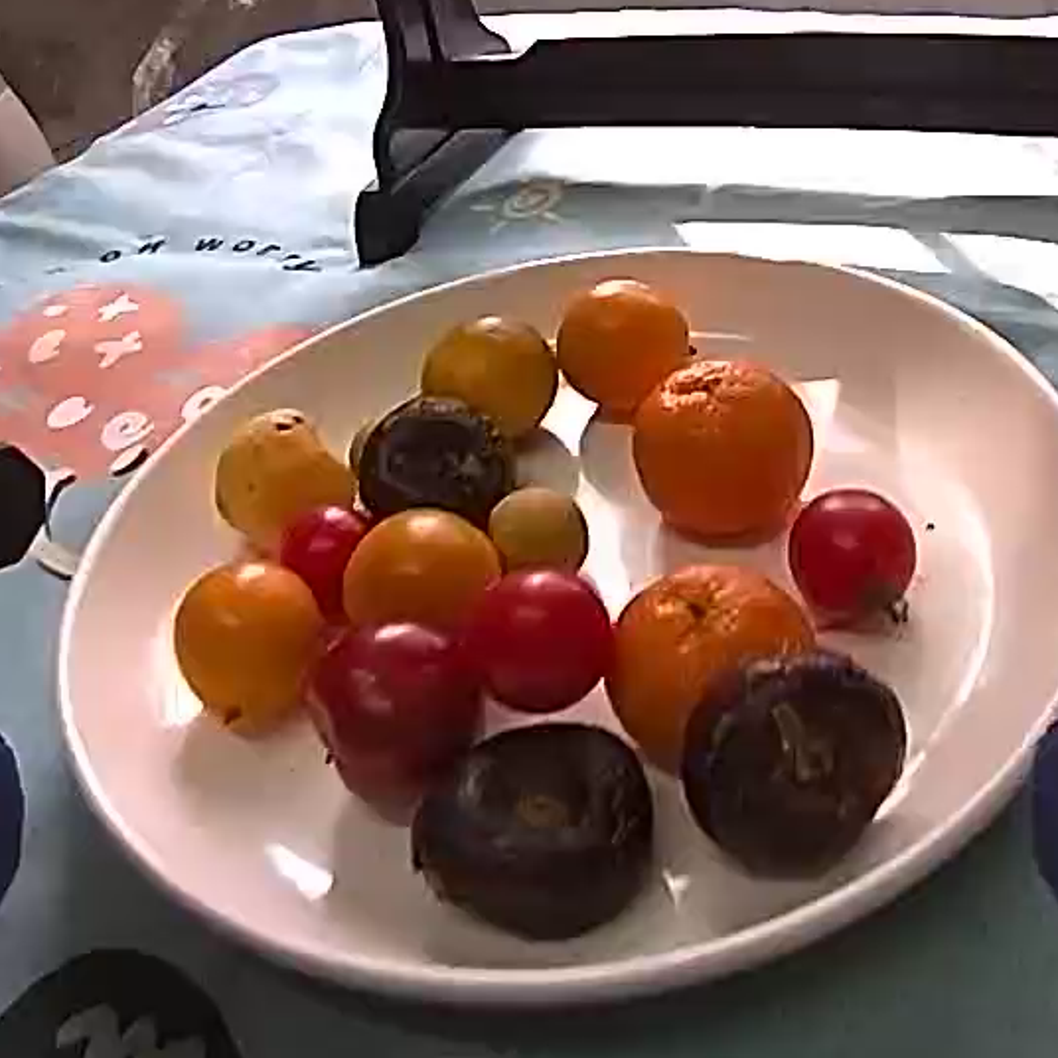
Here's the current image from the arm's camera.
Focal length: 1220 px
Query: Please work out how wide the dark wrinkled fruit at pixel column 531, row 831 is. Give it in centimeters. Digits only.
Result: 4.5
Query: please estimate depth for the red fruit at pixel column 543, row 636
Give it in centimeters. Digits only.
Result: 23.9
Query: What's the minimum gripper opening that fits around the red tomato at pixel column 849, row 547 (centimeters)? Digits only.
Result: 3.0
Query: Let's figure out how wide the red fruit at pixel column 543, row 636 is. Give it in centimeters. Digits only.
Result: 3.0
Query: How far back from the lens is the dark wrinkled fruit at pixel column 531, row 831 (centimeters)? Digits only.
Result: 21.6
Query: Give an estimate of the distance between the dark wrinkled fruit at pixel column 531, row 831 and the red tomato at pixel column 849, row 547. Give it in centimeters. Digits only.
Result: 9.9
Query: Which is further into the scene, the red tomato at pixel column 849, row 547 or the white oval plate at pixel column 926, row 403?
Result: white oval plate
